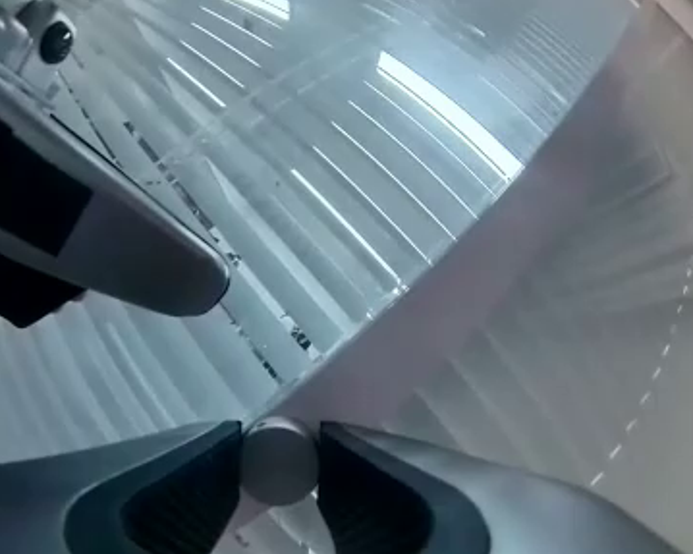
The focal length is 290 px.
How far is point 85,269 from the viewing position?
2.27 inches

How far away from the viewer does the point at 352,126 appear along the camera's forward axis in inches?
7.60

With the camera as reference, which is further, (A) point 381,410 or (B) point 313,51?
(B) point 313,51

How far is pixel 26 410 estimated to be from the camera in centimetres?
12.5

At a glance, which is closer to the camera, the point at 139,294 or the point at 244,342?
the point at 139,294

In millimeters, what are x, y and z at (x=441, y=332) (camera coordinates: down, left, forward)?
(26, -45, 138)

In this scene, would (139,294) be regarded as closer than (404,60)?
Yes

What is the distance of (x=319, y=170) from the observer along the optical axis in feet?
0.600

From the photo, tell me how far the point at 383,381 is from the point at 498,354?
0.082 meters

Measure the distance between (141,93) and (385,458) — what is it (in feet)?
0.971

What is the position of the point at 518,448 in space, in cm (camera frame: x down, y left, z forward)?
(10.1, -10.8, 15.6)

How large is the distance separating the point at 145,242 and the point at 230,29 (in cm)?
26.4

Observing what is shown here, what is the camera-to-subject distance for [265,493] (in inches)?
3.68

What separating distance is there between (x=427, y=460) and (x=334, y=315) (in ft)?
0.332

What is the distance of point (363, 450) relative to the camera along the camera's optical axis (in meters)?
0.077

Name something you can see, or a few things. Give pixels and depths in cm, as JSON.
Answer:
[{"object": "thin wand", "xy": [278, 466], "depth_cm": 9.6}]

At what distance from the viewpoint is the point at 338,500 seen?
8.6cm

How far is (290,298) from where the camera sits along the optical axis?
162mm
